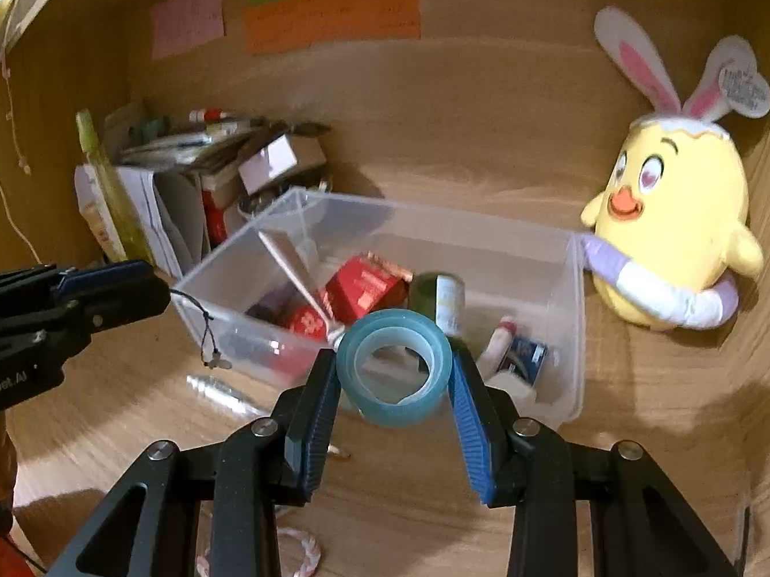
Query: If a radar at the camera scanned the scene, which of the blue tape roll or the yellow bunny-eared plush would give the shorter echo delay?
Result: The blue tape roll.
Query: Which way could the yellow bunny-eared plush slide in the image and risk hitting the blue tape roll, right or left?
Result: Left.
Query: If the two were slid sideways, each keeping its distance from the camera, until they overlapped in the picture, which of the blue tape roll or the yellow bunny-eared plush would be on top?
Result: The blue tape roll.
Query: Going by the picture, should the yellow bunny-eared plush be shifted left or right to make it less off-centre?
Result: Left.
